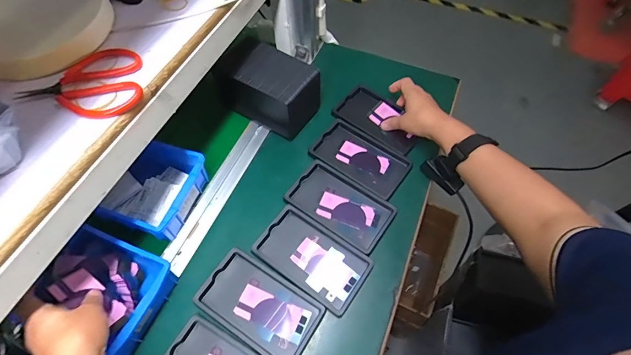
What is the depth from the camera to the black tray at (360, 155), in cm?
60.7
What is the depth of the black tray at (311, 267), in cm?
51.1
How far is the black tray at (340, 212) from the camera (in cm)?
55.5
